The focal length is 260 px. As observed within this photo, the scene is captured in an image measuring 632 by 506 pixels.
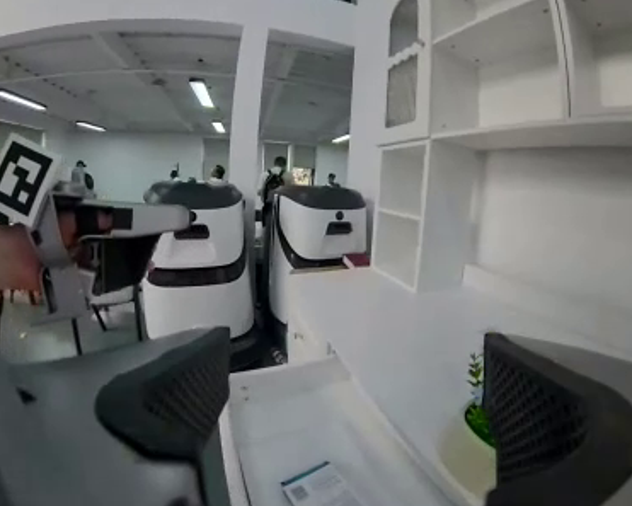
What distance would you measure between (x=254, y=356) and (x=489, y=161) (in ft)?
5.14

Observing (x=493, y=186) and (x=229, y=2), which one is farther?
(x=229, y=2)

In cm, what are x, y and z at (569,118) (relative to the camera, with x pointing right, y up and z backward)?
(48.1, 24.1, -30.6)

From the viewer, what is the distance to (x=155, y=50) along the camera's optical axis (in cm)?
230.6

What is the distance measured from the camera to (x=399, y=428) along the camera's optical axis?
0.35 meters

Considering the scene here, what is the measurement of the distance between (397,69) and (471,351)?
0.93 m

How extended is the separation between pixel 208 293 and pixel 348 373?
927 millimetres

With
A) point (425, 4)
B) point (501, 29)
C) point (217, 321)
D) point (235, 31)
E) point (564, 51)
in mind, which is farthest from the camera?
point (235, 31)

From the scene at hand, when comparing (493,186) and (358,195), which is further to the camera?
(358,195)

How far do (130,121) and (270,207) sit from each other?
4.57 meters

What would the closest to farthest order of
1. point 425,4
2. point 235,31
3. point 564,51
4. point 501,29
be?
1. point 564,51
2. point 501,29
3. point 425,4
4. point 235,31

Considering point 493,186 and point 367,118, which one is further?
point 367,118

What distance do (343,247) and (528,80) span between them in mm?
1210

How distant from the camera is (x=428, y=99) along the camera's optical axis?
63.9 cm

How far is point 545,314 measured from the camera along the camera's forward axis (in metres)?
0.59

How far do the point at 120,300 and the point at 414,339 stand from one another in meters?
1.54

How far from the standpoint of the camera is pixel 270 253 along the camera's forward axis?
1696mm

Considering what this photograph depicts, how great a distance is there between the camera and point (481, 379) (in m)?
0.30

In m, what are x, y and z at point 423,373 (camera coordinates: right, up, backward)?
(0.202, -0.243, -0.464)

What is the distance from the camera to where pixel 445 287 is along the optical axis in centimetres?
84.9

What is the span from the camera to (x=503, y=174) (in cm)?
72.0

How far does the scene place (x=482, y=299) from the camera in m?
0.75

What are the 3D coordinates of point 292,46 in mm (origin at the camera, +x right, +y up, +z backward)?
(-277, 1895, -1945)
